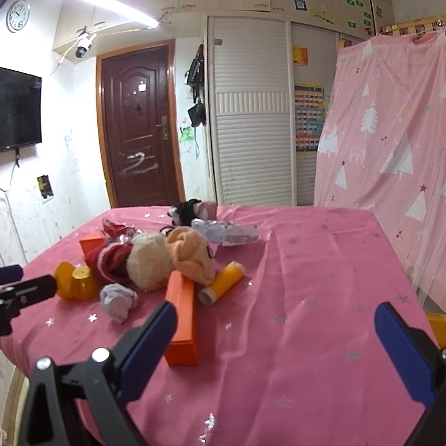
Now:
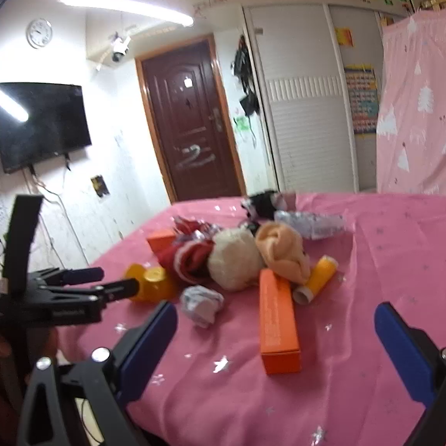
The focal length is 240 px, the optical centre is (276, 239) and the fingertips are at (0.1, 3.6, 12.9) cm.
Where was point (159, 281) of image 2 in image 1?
[85, 279]
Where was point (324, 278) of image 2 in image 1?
[229, 281]
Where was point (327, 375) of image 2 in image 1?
[222, 369]
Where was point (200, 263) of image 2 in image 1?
[119, 263]
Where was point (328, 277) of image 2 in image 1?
[234, 281]
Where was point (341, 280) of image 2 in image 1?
[246, 285]
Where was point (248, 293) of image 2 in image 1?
[160, 293]
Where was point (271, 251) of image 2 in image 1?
[176, 252]
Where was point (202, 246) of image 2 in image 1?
[122, 247]
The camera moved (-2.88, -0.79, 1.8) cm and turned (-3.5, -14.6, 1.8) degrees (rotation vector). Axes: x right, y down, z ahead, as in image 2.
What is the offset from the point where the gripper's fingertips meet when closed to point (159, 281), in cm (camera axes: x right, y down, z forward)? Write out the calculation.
Same point in image 1: (85, 279)
Lens distortion: too large to triangulate
Estimated depth ≈ 21.7 cm
Right of the camera ≈ -11.7 cm
Down from the camera ≈ 4.2 cm
From the fingertips = (right, down, depth) - fingertips = (-11.7, 4.2, 21.7) - (0.1, 3.6, 12.9) = (-11.8, 0.6, 8.8) cm
If I closed now, would that point be between the fingertips? no
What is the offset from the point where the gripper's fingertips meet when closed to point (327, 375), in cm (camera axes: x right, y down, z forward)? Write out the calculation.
Same point in image 1: (222, 369)
Lens distortion: too large to triangulate
Estimated depth ≈ 13.1 cm
Right of the camera ≈ 3.2 cm
Down from the camera ≈ 8.5 cm
From the fingertips = (right, down, depth) - fingertips = (3.2, 8.5, 13.1) - (0.1, 3.6, 12.9) = (3.1, 4.9, 0.2) cm
If I closed now, would that point be between the fingertips? no
